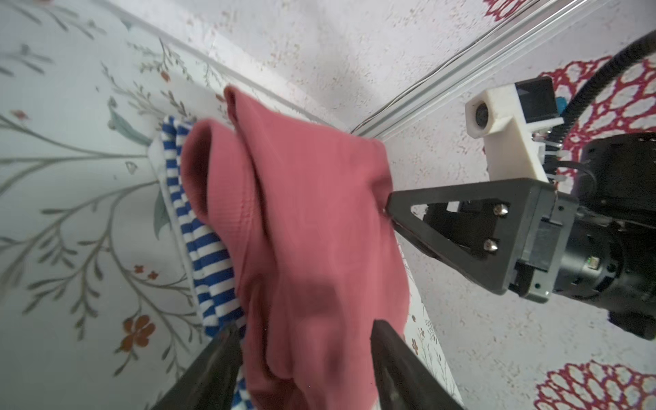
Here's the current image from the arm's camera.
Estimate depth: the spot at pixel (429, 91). 41.3 centimetres.
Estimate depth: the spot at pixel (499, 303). 37.4 centimetres.
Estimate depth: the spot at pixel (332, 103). 38.1 centimetres.
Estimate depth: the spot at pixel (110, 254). 9.6 centimetres.
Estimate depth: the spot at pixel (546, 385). 34.1 centimetres.
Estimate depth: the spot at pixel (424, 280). 44.0 centimetres.
